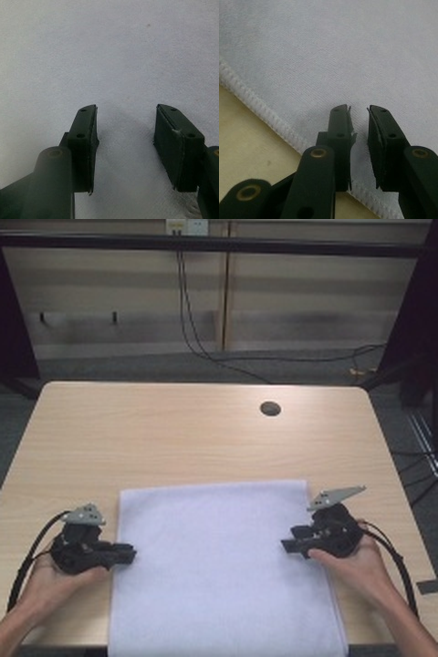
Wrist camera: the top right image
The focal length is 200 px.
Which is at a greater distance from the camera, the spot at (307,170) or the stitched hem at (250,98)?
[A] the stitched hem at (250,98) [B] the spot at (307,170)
A

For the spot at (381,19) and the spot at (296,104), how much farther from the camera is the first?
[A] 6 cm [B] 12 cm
A

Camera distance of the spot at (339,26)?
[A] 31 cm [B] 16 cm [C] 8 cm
B

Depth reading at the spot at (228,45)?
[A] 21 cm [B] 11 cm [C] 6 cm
B

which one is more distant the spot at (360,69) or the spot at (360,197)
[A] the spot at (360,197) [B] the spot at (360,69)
B

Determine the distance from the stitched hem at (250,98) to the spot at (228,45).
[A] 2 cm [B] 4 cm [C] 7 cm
B

